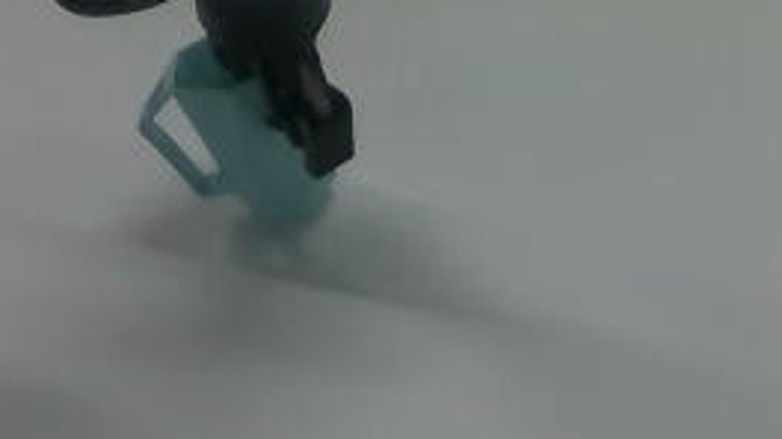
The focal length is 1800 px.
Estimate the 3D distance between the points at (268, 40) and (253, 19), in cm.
1.9
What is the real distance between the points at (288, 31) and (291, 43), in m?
0.010
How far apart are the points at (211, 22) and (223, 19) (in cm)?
1.3
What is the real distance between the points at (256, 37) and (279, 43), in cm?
1.4
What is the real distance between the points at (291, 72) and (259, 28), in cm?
4.3
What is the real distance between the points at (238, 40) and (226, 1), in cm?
3.1
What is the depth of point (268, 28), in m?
0.941
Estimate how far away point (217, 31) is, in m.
0.953
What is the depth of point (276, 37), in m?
0.949
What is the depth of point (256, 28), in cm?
94.0
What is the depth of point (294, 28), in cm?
95.0
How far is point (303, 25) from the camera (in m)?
0.952
